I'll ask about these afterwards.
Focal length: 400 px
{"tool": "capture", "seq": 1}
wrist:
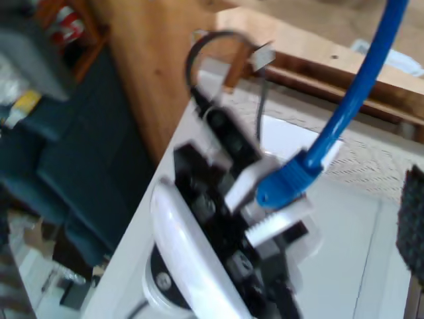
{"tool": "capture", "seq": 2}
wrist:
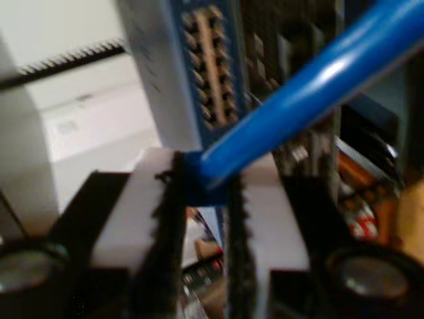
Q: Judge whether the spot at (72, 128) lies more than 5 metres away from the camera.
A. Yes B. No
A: B
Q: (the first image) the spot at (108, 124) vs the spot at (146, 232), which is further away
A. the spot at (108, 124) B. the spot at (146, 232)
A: A
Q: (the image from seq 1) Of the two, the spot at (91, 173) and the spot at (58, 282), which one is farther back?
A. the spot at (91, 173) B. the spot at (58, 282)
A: B
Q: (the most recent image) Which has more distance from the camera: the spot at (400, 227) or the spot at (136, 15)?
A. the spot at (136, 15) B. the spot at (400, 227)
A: B
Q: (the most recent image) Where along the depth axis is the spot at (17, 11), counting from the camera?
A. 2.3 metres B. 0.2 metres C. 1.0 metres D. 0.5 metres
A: A
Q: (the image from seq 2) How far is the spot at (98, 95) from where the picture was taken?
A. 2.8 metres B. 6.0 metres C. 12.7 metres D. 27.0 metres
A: A
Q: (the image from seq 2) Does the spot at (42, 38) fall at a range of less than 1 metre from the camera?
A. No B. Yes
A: A
